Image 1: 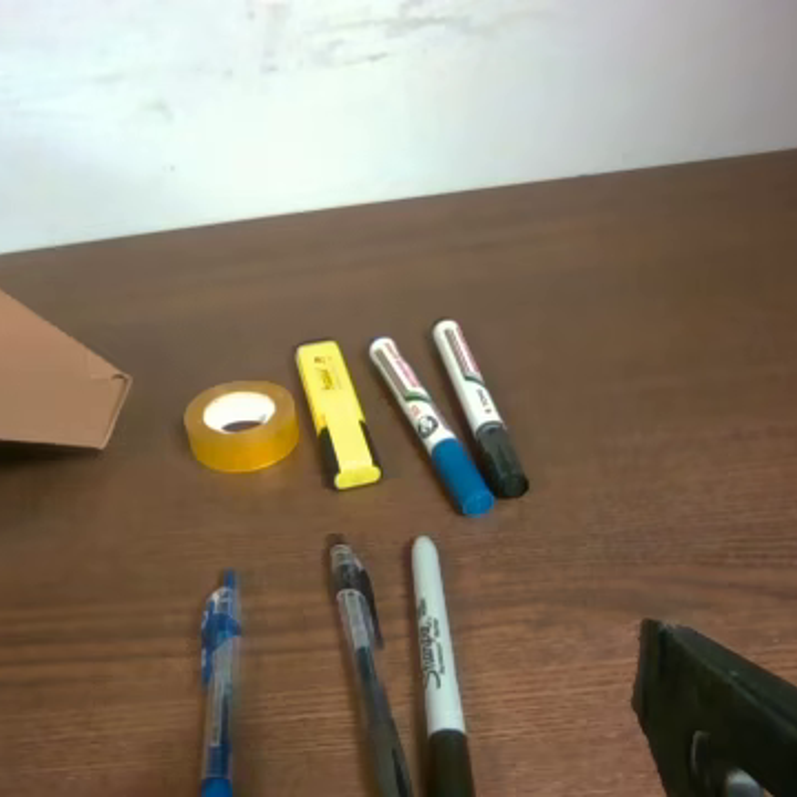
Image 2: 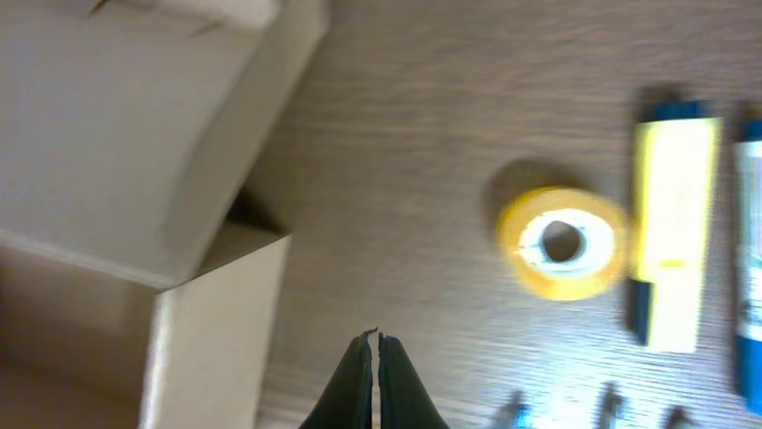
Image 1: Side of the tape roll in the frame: left.
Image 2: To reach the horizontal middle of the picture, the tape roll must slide left.
